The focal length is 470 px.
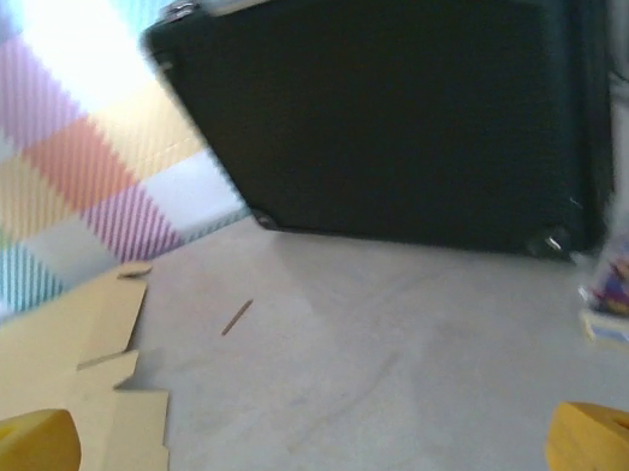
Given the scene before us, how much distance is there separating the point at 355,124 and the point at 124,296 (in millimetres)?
329

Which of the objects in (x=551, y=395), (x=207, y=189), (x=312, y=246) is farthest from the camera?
(x=207, y=189)

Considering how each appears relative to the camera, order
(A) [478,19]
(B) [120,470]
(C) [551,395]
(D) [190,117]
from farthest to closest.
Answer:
1. (D) [190,117]
2. (B) [120,470]
3. (C) [551,395]
4. (A) [478,19]

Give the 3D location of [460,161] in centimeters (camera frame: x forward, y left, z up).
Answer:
(27.8, -8.4, 4.3)

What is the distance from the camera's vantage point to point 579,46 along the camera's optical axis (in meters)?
0.208

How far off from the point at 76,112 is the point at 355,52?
13.60 inches

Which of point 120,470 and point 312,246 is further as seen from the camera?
point 312,246

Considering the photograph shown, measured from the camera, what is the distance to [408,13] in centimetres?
22.4

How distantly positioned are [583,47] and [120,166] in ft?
1.471

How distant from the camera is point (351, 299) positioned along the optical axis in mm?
366

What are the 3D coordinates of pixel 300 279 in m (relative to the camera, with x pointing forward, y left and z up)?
(0.409, 0.013, -0.038)

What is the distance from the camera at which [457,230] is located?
32.7cm

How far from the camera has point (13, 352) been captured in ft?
1.708

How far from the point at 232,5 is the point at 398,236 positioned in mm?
196

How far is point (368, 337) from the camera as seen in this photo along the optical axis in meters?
0.332

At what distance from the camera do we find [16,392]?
1.516ft

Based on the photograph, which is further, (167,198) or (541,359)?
(167,198)

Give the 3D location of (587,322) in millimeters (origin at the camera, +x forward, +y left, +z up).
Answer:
(264, -152, -49)

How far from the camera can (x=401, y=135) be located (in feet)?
0.933

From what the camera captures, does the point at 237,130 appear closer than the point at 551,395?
No

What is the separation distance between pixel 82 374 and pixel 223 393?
5.38 inches

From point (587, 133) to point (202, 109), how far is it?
0.260 metres

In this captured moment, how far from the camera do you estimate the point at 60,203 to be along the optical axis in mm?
533
